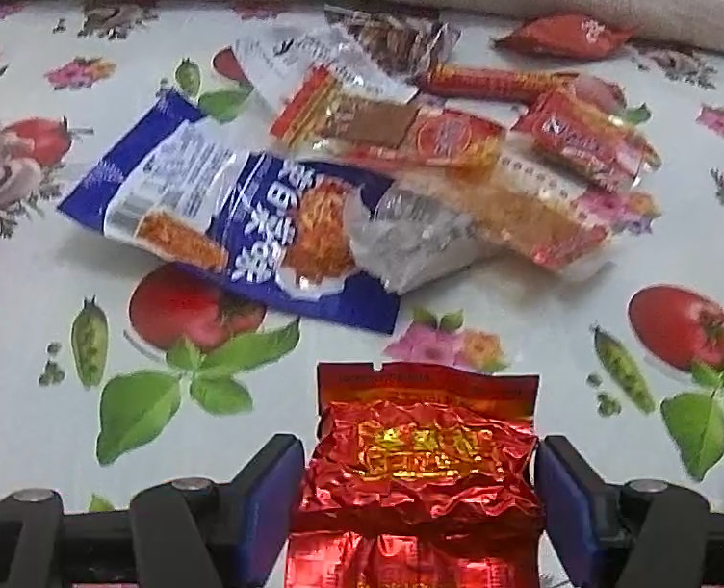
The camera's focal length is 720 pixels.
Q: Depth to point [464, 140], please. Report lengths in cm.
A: 45.2
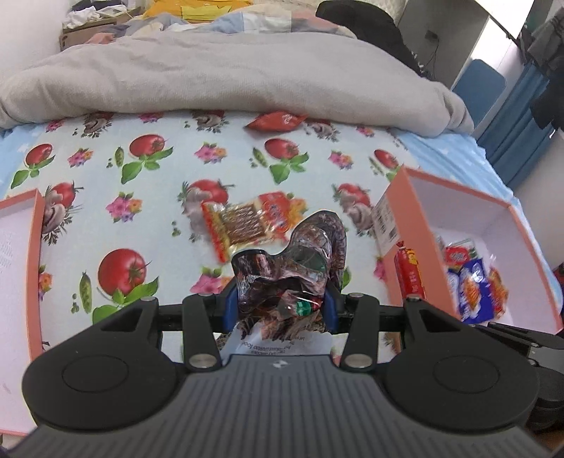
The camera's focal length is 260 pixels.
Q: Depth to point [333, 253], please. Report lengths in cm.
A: 15.6
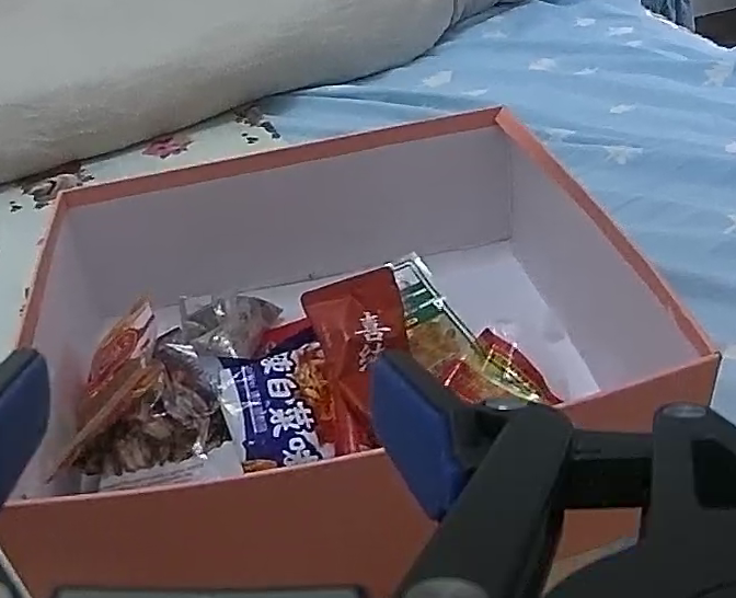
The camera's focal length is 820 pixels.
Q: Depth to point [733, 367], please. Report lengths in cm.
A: 49.9
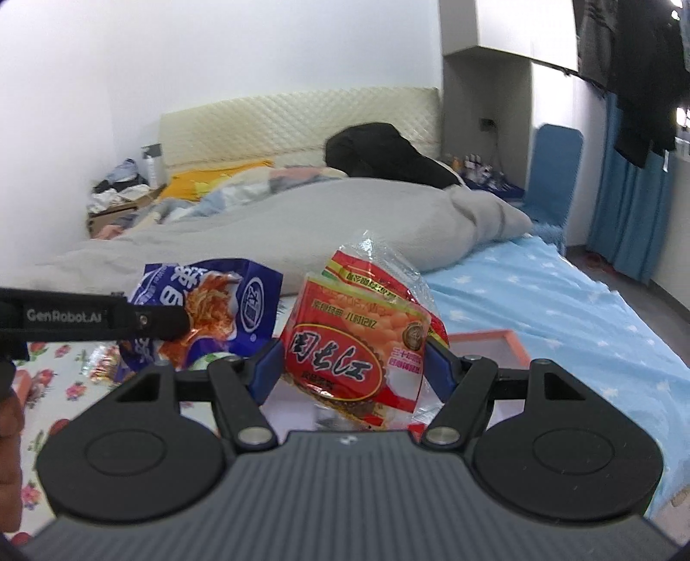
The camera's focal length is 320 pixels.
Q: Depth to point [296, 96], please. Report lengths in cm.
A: 170.7
